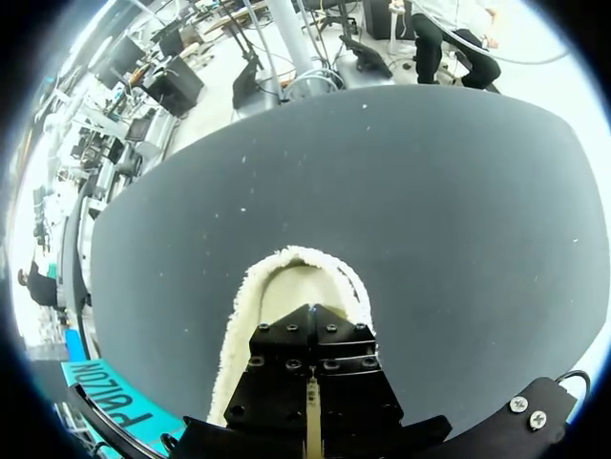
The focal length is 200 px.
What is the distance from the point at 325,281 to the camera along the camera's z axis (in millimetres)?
106

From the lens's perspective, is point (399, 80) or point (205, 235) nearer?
point (205, 235)

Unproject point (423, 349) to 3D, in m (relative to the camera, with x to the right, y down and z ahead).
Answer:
(0.080, 0.082, 0.111)

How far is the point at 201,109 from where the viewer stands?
1.43 metres

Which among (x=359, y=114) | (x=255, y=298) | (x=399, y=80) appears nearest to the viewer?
(x=255, y=298)

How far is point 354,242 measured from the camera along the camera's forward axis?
0.14 m

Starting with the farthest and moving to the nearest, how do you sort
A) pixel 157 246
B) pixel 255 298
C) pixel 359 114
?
pixel 157 246, pixel 359 114, pixel 255 298

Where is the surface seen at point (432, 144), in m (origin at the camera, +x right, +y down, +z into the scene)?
(0.103, -0.076, 0.137)

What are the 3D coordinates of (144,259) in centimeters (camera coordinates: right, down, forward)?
(-21.8, 3.2, 19.6)

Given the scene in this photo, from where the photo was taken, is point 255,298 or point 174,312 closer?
point 255,298

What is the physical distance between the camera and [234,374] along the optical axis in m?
0.08

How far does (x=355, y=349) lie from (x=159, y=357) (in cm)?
25.3

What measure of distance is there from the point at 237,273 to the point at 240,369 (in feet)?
0.29

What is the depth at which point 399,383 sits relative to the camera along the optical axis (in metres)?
0.11

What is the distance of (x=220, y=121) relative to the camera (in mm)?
1295

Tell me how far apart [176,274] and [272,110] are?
202mm

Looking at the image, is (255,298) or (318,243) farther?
(318,243)

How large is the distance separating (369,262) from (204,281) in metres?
0.14

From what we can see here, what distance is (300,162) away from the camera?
16.2cm

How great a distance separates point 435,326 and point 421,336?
12mm

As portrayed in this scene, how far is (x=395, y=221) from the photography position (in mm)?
134

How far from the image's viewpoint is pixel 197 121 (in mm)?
1392

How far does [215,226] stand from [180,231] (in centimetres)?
5.2
